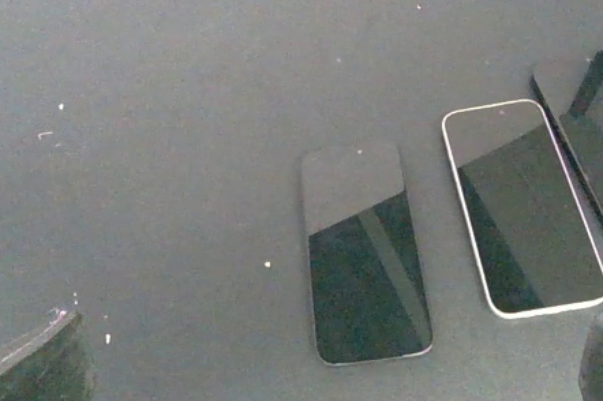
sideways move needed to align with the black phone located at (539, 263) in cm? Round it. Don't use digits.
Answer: Right twelve centimetres
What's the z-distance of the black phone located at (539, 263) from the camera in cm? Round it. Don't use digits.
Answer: Thirty-two centimetres
